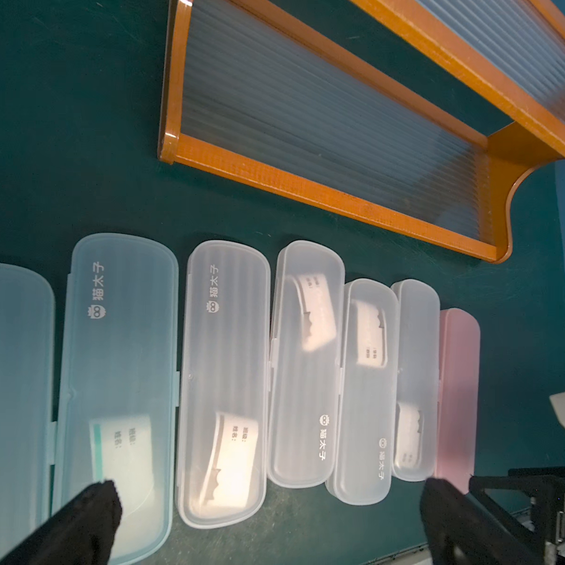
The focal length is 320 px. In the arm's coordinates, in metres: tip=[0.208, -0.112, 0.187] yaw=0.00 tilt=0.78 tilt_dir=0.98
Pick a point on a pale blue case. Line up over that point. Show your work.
Pale blue case: pixel (118, 367)
Spot straight below the gripper: (168, 402)
Error right in the picture ~ -0.035 m
Error up in the picture ~ 0.024 m
Picture right, in the arm's axes = (cos(yaw), sin(yaw)) = (cos(0.00), sin(0.00)) = (1.000, 0.000)
Picture up, in the arm's axes = (-sin(yaw), cos(yaw)) = (0.000, 1.000)
Move = error right * picture right + error up * picture up = -0.035 * (1.000, 0.000) + 0.024 * (0.000, 1.000) = (-0.035, 0.024) m
Target = tip + move = (0.208, -0.112) + (-0.035, 0.024) = (0.173, -0.088) m
Length of the move = sqrt((-0.035)**2 + 0.024**2) = 0.042 m
Lined up to begin with (within 0.02 m)? 0.042 >= 0.02, so no
